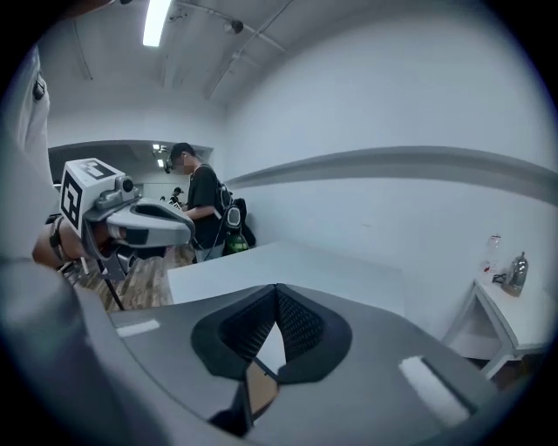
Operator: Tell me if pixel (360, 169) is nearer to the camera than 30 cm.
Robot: No.
